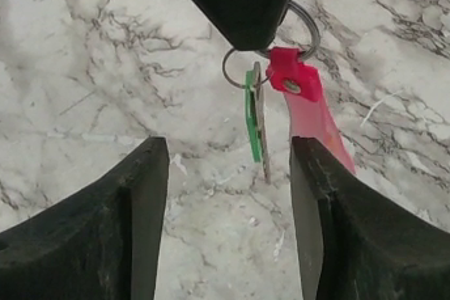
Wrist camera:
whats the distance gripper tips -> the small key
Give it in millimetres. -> 42
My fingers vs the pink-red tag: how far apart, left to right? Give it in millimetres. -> right: 22
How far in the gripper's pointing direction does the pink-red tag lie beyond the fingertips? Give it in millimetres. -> 33
